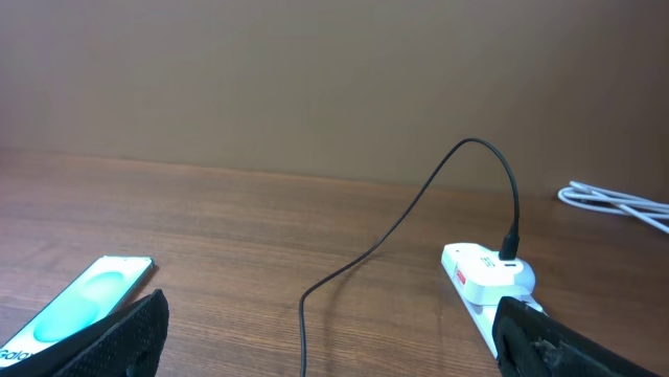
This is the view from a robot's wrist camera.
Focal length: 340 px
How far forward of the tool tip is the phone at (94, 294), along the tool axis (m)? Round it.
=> The phone at (94, 294): 0.19 metres.
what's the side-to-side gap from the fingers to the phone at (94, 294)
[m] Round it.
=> About 0.24 metres left, I think.
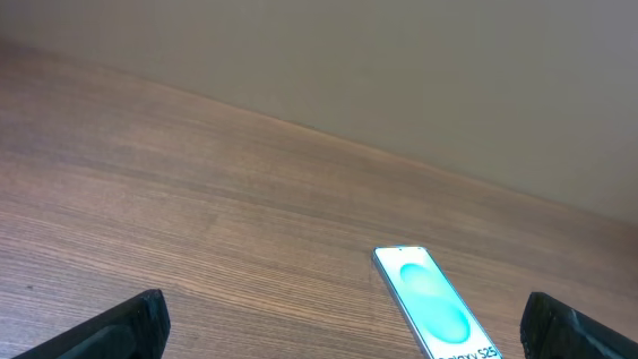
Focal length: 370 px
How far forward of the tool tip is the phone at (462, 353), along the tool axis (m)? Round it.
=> The phone at (462, 353): 0.14 metres.
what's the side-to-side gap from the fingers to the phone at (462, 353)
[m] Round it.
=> About 0.09 metres right, I think.
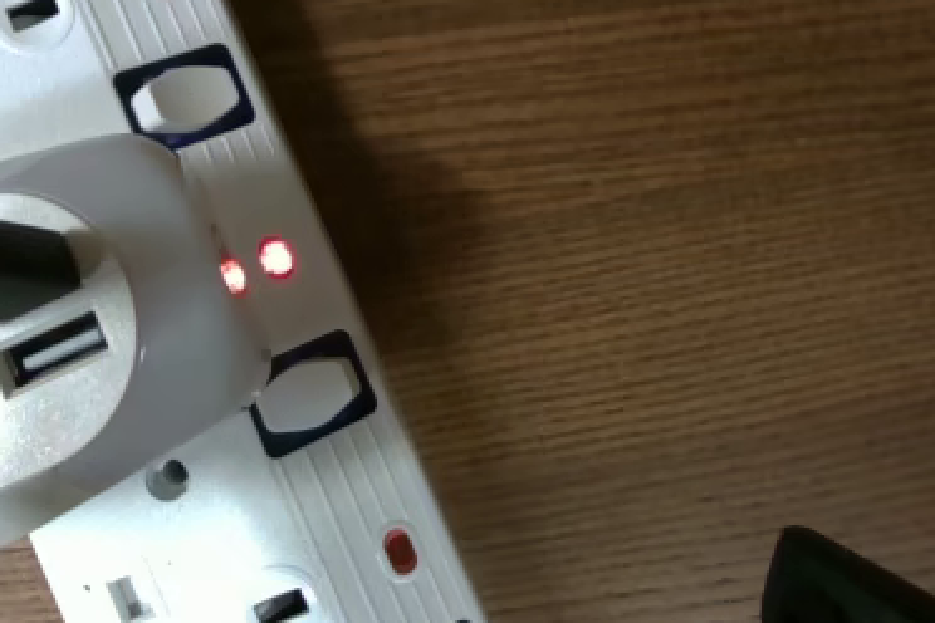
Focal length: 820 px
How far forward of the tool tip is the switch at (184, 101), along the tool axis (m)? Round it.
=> The switch at (184, 101): 0.07 metres.
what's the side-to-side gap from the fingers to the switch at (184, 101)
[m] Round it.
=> About 0.03 metres left, I think.
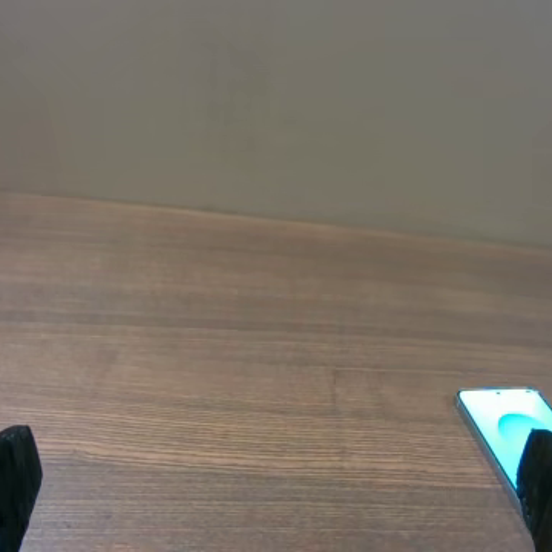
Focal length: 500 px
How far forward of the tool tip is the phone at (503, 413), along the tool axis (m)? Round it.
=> The phone at (503, 413): 0.21 metres.
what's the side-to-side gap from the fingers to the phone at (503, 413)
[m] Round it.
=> About 0.16 metres right, I think.
